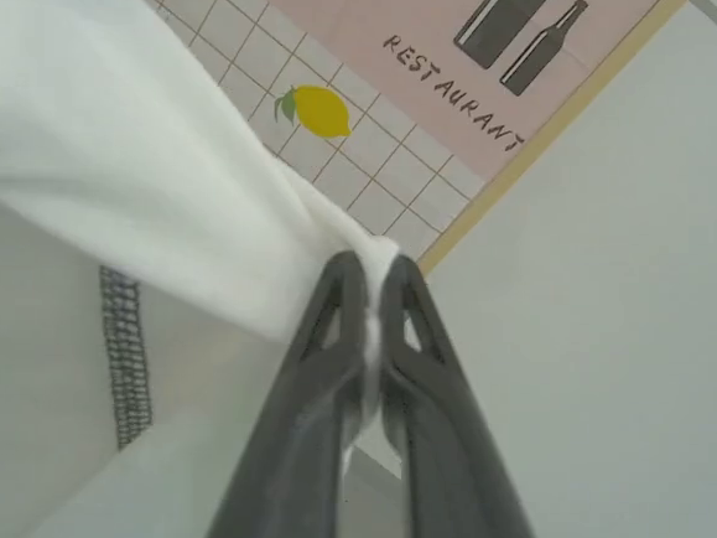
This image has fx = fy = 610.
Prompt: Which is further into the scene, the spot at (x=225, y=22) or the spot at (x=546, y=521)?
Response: The spot at (x=546, y=521)

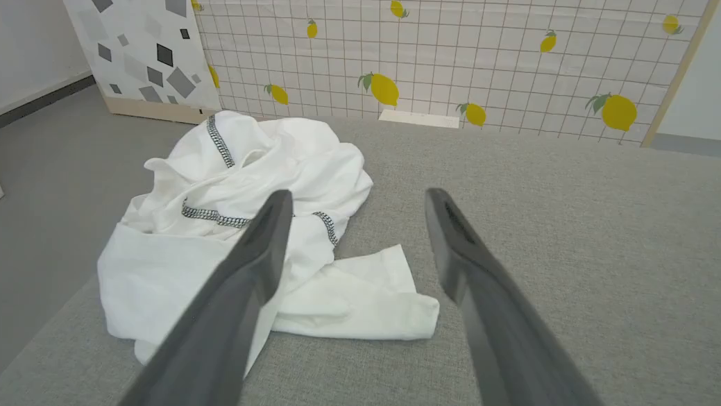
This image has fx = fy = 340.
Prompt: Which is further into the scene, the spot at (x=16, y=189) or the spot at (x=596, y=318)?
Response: The spot at (x=16, y=189)

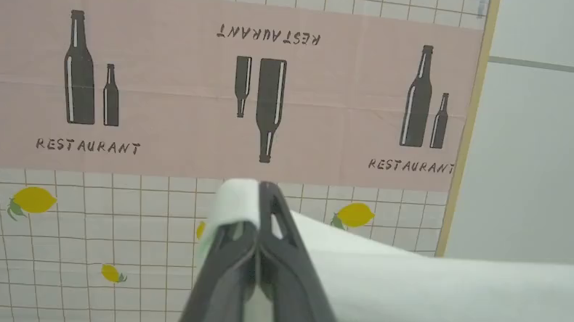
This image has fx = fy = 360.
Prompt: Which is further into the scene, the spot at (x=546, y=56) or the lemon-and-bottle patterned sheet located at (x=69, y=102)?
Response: The spot at (x=546, y=56)

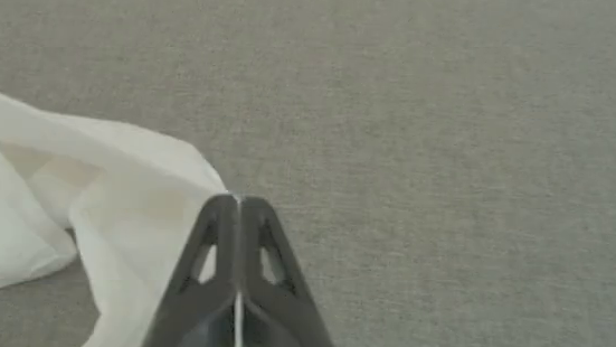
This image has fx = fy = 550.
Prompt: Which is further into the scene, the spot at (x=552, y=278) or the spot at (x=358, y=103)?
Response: The spot at (x=358, y=103)

